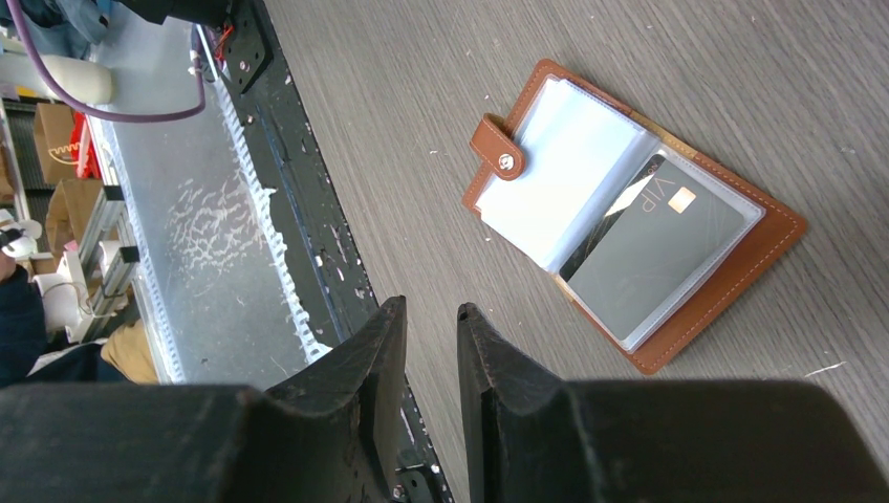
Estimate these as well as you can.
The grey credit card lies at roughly 22.5 cm from the camera.
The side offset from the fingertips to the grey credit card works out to 11.6 cm to the right.
